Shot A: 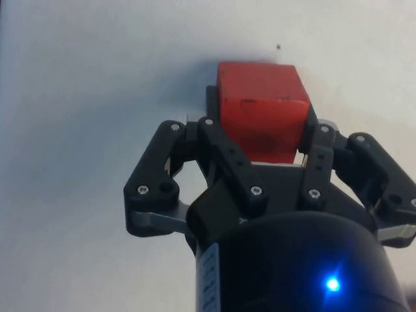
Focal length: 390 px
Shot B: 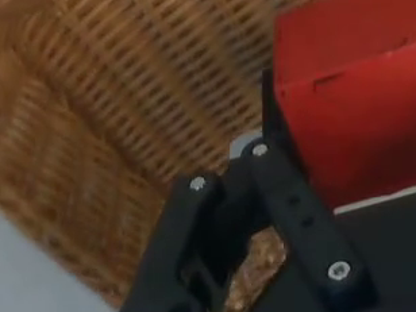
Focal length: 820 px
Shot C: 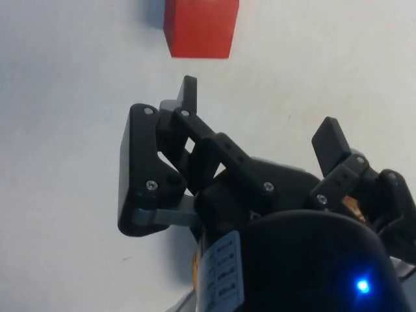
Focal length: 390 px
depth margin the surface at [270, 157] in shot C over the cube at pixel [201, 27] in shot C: 18.6 centimeters
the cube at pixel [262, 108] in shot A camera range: 19.7 centimeters
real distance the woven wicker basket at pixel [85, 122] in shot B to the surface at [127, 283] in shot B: 7.1 centimeters
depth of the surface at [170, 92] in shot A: 28.3 centimeters
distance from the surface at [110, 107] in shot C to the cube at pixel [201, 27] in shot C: 13.8 centimeters
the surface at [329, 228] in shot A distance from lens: 11.7 centimeters
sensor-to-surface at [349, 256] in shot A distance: 11.0 centimeters
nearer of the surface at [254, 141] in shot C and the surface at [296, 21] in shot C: The surface at [296, 21] in shot C
